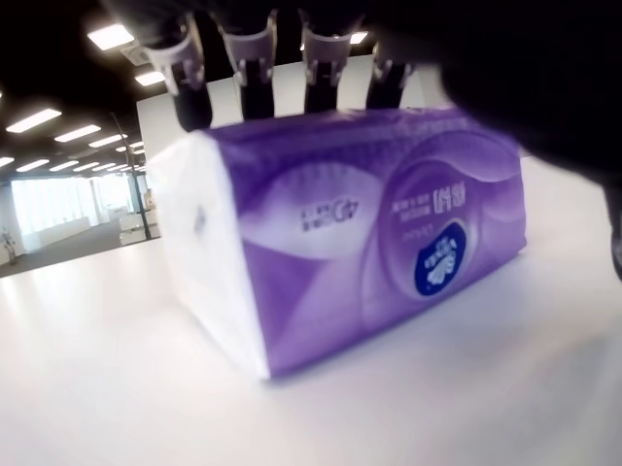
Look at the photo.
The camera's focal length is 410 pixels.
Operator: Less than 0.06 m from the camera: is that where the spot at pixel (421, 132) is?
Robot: No
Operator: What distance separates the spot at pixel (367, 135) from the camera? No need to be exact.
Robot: Approximately 0.10 m.
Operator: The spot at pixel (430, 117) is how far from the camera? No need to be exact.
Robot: I'd say 0.11 m.
